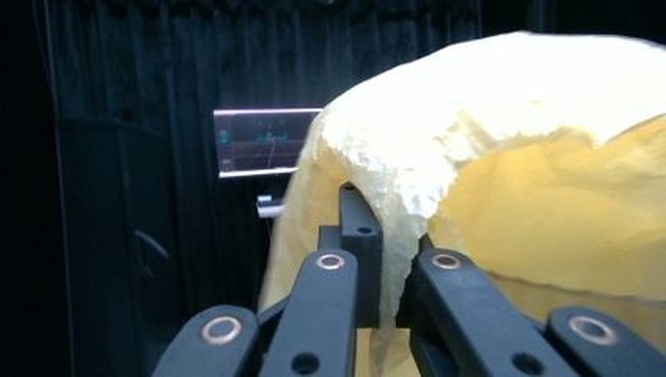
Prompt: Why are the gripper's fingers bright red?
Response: The gripper's fingers aren't red; they're black or dark grey.

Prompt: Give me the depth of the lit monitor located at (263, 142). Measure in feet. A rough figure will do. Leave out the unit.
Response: 6

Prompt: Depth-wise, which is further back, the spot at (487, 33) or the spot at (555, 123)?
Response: spot at (487, 33)

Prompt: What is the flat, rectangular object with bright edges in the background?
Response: A monitor

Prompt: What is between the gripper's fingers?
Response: The edge of the pale yellow, crinkled material

